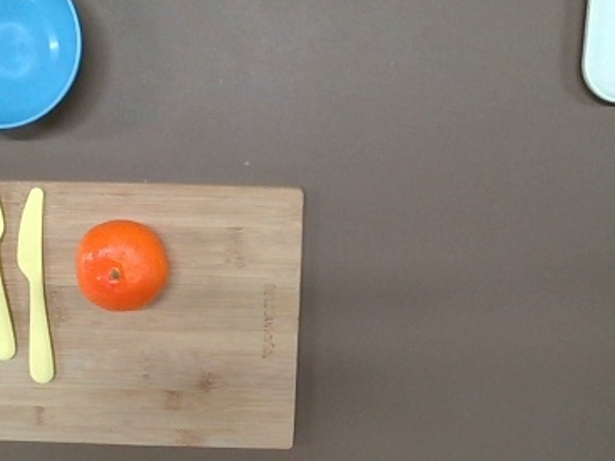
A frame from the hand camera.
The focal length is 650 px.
If the left half of the photo were blacked out, could you still see the wooden cutting board at (193,369)?
=> no
For someone facing the lens head-on, which arm, left or right, would have to reach across their body to touch the orange at (122,264)?
=> left
